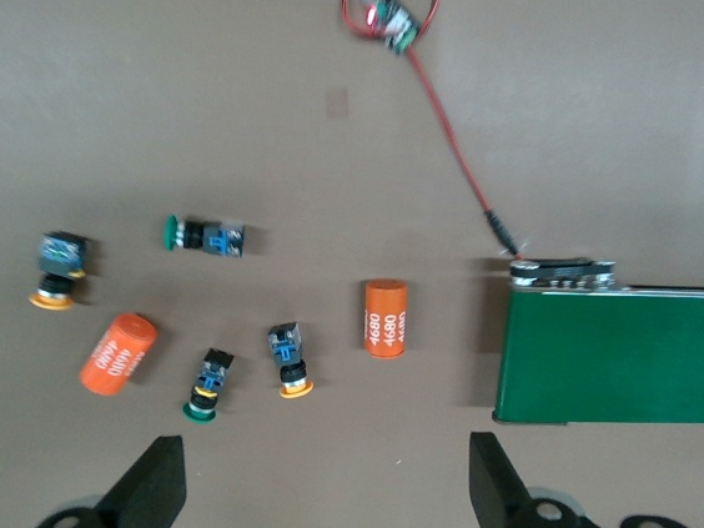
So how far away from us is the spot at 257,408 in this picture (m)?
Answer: 0.587 m
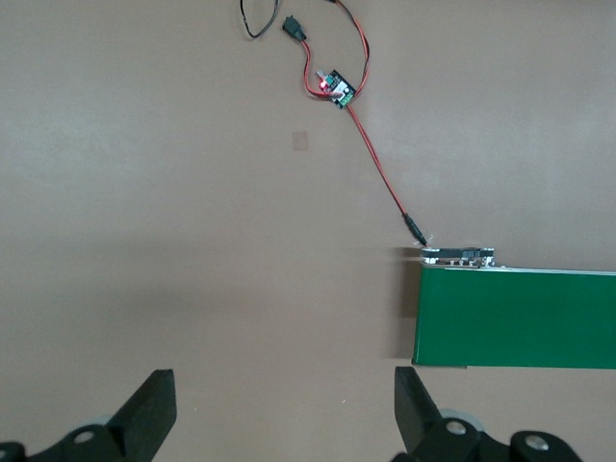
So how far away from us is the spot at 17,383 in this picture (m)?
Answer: 0.604 m
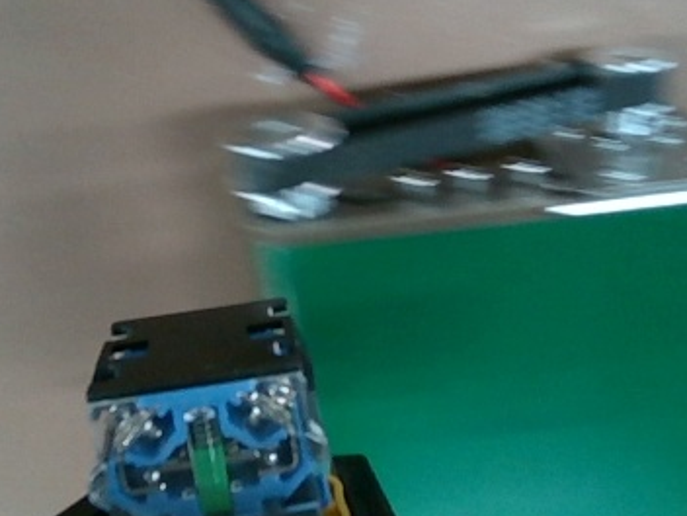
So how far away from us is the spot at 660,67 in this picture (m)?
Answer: 0.210 m
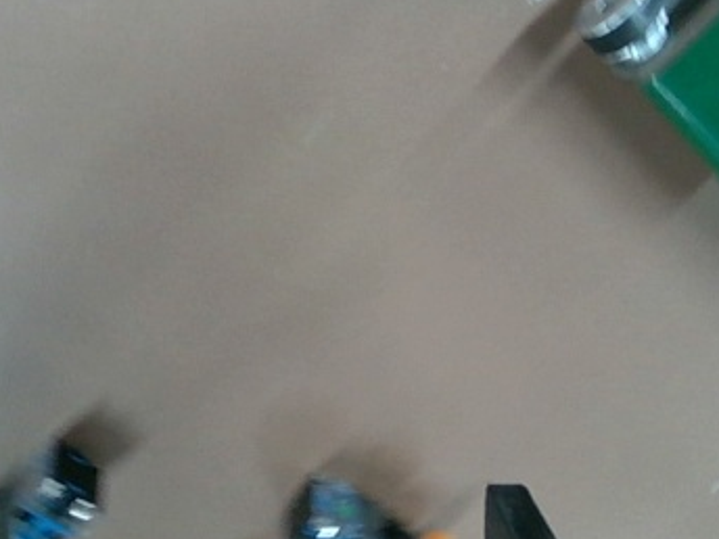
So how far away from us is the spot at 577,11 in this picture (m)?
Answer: 0.332 m
